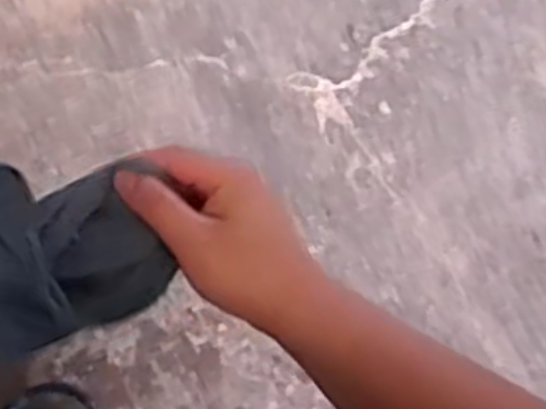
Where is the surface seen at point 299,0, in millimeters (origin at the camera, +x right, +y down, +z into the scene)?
(54, -424, 2039)

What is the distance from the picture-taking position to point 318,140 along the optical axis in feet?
6.338

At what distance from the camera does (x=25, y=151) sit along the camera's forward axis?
1.844 m

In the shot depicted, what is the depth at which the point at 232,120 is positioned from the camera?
6.308ft

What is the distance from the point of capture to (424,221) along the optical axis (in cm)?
191.6

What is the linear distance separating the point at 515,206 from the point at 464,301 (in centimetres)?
22.3

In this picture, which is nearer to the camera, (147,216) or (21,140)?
(147,216)

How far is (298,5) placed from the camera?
80.11 inches

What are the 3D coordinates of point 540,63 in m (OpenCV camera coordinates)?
(0.553, -0.295, 2.101)

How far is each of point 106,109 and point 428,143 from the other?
640mm

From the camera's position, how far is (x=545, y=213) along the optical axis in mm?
1956

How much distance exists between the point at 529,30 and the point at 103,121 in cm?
92.6

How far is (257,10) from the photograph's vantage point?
2.012 m

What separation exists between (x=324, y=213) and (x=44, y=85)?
602mm

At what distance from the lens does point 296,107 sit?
1.942 m

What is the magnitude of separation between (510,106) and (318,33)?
0.414 metres

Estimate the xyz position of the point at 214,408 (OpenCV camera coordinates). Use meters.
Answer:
(-0.103, 0.353, 1.715)

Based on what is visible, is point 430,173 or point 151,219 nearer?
point 151,219

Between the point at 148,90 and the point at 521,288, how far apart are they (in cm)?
80.7

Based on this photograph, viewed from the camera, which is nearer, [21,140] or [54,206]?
[54,206]

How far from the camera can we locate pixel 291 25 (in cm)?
201.9
